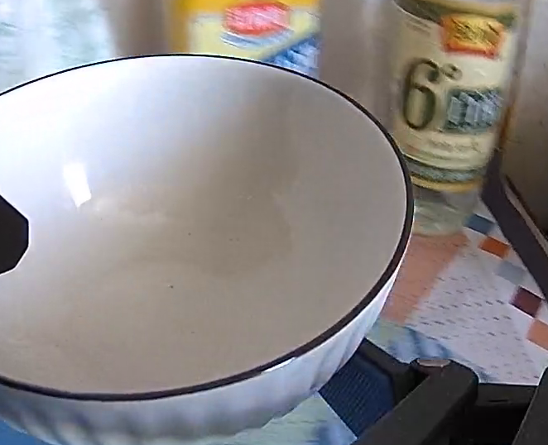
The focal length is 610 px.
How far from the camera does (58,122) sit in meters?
0.151

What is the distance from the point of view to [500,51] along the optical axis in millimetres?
300

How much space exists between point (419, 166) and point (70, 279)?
242 millimetres

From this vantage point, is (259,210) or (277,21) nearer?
(259,210)

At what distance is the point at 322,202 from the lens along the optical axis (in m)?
0.141

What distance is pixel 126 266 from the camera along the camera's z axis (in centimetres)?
14.6

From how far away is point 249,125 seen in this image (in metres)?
0.157

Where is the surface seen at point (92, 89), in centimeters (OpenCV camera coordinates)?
(-4.7, -3.5, 15.4)

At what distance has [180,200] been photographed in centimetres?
15.9

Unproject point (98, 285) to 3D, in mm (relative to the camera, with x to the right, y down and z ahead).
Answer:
(-41, 15, 140)

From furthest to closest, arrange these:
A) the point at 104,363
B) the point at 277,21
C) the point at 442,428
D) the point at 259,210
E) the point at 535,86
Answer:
the point at 535,86 > the point at 277,21 > the point at 259,210 > the point at 104,363 > the point at 442,428

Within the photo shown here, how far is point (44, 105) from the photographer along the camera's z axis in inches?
5.83

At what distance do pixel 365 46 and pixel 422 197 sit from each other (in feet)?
0.327

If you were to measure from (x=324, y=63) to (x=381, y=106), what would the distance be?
4.9cm

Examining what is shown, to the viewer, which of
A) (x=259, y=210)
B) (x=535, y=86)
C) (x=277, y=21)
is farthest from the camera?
(x=535, y=86)

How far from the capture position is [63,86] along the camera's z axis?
0.151 m

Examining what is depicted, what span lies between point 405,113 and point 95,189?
21.9 centimetres

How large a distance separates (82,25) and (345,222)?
23.5 cm

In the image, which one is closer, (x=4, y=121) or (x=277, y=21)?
(x=4, y=121)

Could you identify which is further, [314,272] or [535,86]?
[535,86]

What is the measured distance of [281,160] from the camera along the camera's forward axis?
0.500ft

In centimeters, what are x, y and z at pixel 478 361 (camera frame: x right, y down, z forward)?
(10.0, 6.5, 27.9)

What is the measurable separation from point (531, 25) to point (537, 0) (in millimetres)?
18
